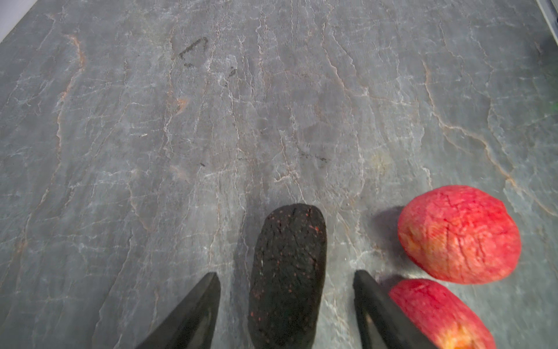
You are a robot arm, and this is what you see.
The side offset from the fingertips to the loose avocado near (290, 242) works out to 6 mm right.
